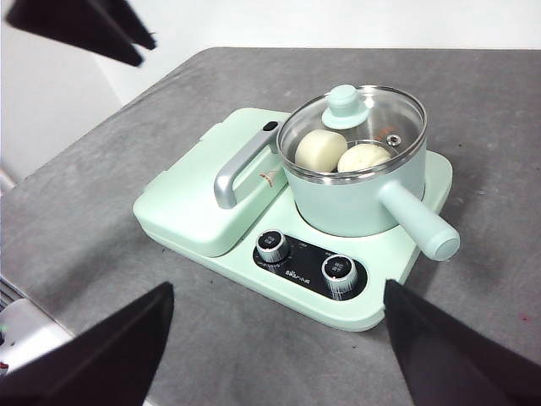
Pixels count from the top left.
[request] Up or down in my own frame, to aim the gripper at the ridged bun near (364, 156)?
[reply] down
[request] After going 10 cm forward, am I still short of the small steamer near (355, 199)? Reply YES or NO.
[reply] YES
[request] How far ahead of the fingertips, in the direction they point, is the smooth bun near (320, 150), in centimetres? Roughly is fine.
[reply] 32
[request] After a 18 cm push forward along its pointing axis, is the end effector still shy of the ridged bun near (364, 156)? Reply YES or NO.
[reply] YES
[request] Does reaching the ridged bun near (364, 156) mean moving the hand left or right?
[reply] right
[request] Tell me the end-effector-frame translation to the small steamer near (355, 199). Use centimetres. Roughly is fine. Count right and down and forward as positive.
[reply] 8, 6, 24
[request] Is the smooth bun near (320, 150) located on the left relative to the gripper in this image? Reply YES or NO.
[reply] NO
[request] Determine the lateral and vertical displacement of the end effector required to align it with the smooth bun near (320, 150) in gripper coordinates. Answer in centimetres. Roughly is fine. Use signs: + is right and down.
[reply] 5, 3
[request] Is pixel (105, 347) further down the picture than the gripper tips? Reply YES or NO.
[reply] YES
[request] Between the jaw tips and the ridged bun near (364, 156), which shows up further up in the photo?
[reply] the ridged bun near (364, 156)
